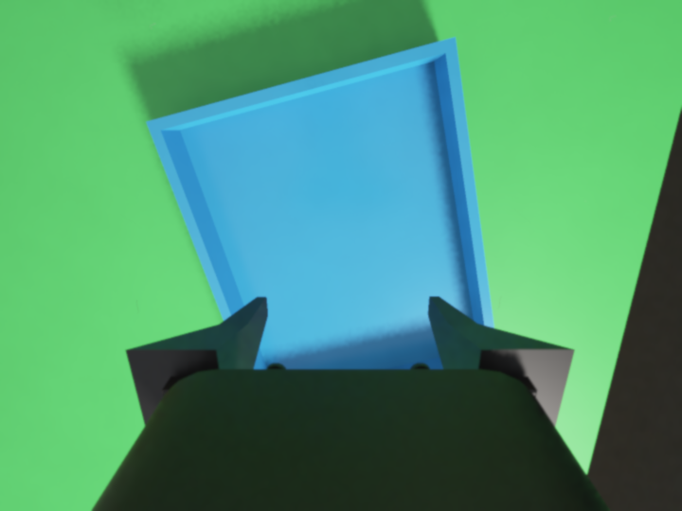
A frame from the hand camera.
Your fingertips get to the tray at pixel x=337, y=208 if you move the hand 0.7cm to the left, 1.1cm up and 11.4cm forward.
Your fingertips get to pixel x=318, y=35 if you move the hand 1.8cm to the left, 11.5cm up and 12.1cm forward.
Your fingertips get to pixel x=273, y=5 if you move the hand 4.4cm to the left, 13.1cm up and 12.2cm forward.
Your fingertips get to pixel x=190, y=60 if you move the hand 9.5cm to the left, 10.2cm up and 12.0cm forward.
